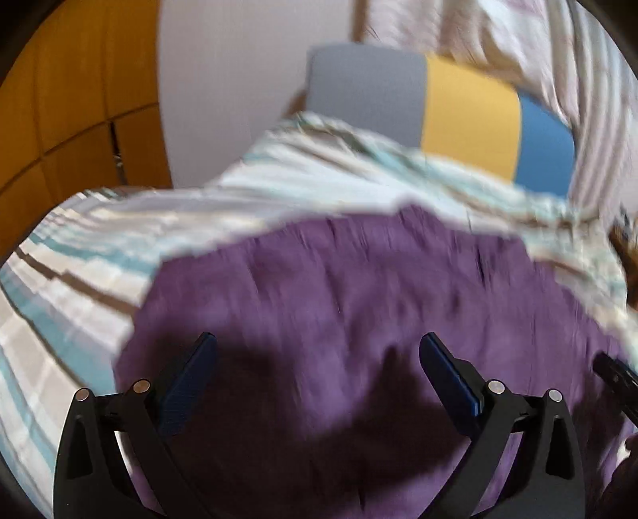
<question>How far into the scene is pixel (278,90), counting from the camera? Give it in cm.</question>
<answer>90.7 cm</answer>
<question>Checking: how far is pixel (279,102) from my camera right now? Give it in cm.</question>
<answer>95.1 cm</answer>
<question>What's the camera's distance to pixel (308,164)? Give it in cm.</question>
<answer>47.9 cm</answer>
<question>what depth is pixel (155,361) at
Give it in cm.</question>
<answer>11.7 cm</answer>
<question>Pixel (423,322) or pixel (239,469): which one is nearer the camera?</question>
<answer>Pixel (239,469)</answer>
